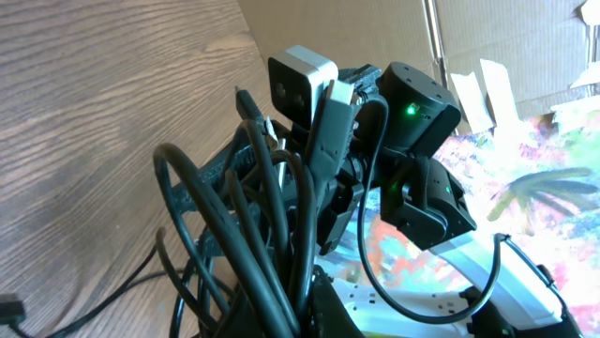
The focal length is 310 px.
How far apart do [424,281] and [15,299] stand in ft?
3.861

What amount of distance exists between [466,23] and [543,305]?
63.5cm

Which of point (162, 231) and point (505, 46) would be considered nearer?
point (162, 231)

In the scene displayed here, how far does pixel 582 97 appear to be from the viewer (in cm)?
73.5

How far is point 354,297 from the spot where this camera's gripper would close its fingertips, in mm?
373

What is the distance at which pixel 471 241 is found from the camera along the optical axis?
0.991 feet

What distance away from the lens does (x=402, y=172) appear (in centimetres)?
26.7

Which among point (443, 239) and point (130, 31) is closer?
point (443, 239)

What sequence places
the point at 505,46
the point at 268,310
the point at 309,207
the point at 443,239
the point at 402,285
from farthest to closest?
the point at 402,285, the point at 505,46, the point at 443,239, the point at 309,207, the point at 268,310

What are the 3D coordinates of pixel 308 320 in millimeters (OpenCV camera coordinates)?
(2, 36, 73)

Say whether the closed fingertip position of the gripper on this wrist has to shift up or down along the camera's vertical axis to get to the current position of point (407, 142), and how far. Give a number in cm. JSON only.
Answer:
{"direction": "up", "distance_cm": 5.7}

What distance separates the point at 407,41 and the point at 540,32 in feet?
0.954

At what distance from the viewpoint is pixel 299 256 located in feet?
0.272

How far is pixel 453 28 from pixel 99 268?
835 millimetres

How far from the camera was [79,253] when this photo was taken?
0.314 m

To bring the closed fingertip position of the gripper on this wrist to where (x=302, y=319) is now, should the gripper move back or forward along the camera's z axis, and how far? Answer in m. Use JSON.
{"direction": "back", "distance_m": 0.022}

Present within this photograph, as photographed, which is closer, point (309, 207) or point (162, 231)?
point (309, 207)

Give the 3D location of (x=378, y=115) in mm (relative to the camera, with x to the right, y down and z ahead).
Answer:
(61, -43, 239)

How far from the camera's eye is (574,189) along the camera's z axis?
0.852 meters

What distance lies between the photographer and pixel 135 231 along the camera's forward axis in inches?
14.93

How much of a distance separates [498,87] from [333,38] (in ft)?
1.436

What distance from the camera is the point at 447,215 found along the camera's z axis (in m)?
0.273

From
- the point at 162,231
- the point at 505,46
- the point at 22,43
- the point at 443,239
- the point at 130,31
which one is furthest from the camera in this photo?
the point at 505,46

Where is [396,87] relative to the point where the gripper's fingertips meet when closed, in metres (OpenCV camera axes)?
(0.074, -0.097, 0.138)

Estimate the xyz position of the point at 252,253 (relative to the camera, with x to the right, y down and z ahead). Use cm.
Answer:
(-1.2, 2.0, 7.4)

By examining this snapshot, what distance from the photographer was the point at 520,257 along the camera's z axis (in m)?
0.338

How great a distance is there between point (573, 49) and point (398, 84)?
0.748 metres
